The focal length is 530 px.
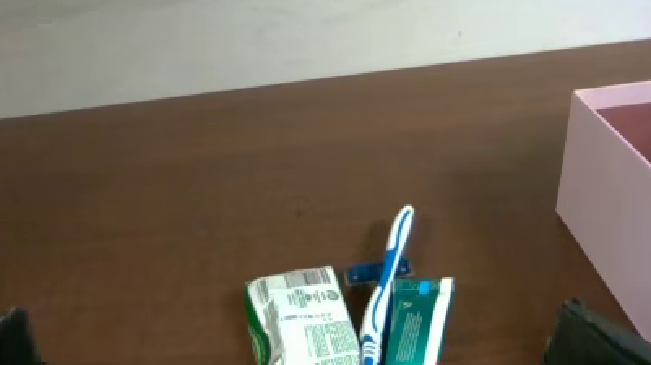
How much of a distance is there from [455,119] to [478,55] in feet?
0.482

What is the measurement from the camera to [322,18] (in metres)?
0.578

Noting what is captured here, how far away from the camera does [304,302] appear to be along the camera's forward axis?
0.292 metres

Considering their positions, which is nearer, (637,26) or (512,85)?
(512,85)

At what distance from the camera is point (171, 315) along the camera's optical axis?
0.337 meters

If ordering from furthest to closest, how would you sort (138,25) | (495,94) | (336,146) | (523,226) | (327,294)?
1. (138,25)
2. (495,94)
3. (336,146)
4. (523,226)
5. (327,294)

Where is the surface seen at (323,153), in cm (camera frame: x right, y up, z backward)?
(-0.2, 2.7, -47.9)

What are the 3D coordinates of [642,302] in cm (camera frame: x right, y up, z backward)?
(16.4, -6.2, -28.5)

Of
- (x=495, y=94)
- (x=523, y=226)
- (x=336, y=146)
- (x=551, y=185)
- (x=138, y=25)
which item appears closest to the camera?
(x=523, y=226)

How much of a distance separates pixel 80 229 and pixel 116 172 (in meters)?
0.085

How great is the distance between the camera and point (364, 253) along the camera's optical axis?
0.365 metres

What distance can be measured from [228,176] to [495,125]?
9.69 inches

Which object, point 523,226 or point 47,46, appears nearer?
point 523,226

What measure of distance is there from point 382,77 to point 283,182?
221 millimetres

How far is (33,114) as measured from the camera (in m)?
0.634

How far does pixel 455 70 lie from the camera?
59.3 centimetres

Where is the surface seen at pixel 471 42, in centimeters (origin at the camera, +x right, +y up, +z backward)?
(16.5, 15.9, -59.9)

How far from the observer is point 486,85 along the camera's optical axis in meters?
0.552

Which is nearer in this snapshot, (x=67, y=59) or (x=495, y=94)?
(x=495, y=94)

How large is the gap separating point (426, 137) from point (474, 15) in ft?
0.622

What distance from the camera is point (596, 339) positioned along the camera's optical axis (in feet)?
0.276

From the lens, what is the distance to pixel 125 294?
14.06 inches

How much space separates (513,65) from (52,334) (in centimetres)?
51.1
